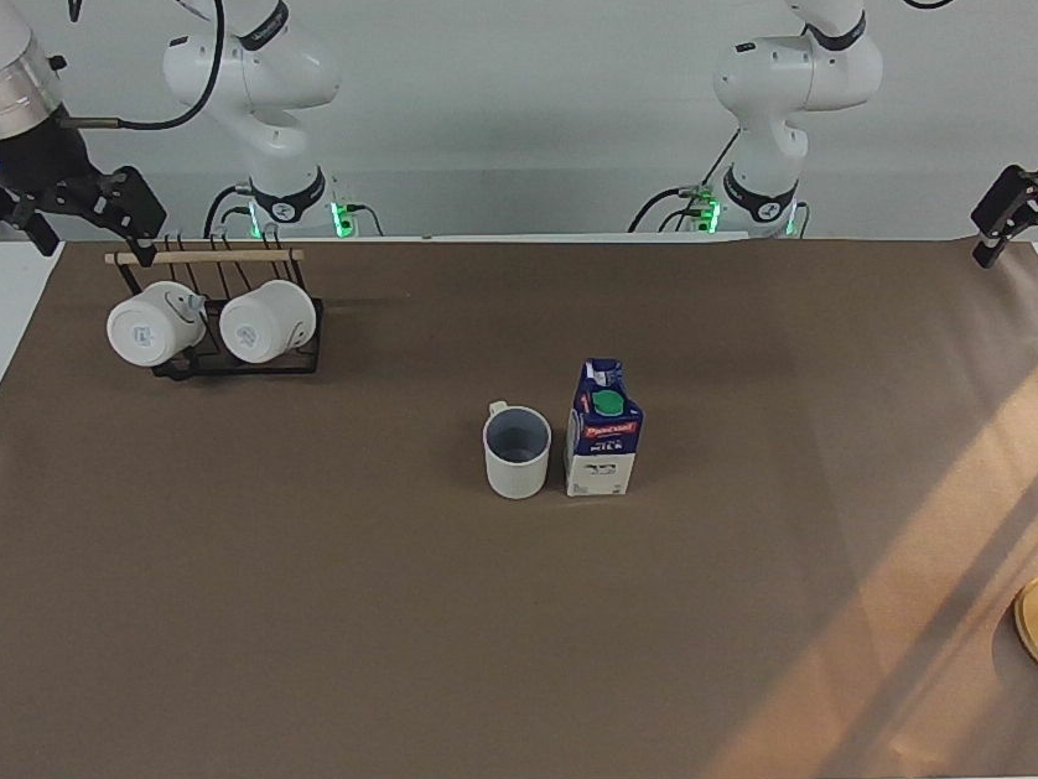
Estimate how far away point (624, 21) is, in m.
1.597
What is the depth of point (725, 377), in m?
1.099
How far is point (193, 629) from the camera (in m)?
0.868
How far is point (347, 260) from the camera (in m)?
1.220
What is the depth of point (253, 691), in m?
0.830
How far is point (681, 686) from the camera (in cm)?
84.2
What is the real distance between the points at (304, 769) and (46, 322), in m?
0.772
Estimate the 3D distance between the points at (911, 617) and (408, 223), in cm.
154.4
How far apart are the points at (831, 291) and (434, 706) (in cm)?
84.2
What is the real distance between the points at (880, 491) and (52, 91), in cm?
97.7
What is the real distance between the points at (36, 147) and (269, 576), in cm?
53.4
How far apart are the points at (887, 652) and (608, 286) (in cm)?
63.5
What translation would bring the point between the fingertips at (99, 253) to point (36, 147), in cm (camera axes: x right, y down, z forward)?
3.5, -5.1, -14.4
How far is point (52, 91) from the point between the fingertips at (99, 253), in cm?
18.3
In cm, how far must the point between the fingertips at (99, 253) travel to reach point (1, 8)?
24.5
